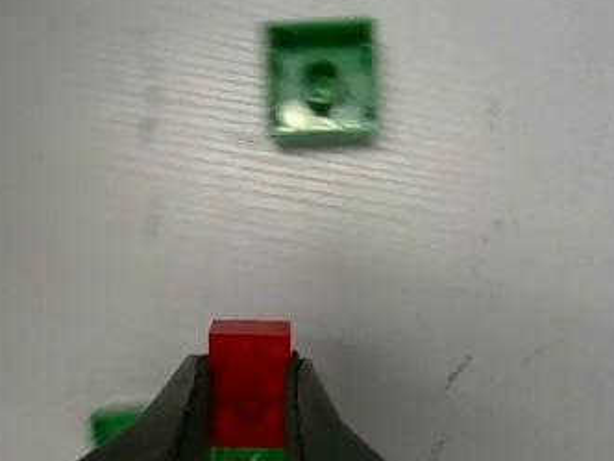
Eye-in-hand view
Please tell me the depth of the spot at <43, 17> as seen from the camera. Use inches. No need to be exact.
9 in
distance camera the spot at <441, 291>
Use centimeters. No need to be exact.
22 cm
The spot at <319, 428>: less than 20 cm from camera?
Yes
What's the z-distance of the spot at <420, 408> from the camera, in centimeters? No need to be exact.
22 cm
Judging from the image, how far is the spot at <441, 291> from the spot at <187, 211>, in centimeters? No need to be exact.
8 cm
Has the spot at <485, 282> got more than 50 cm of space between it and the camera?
No
